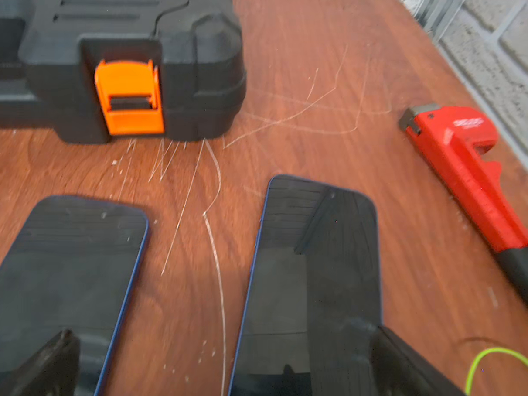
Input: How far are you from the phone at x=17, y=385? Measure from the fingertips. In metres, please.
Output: 0.056 metres
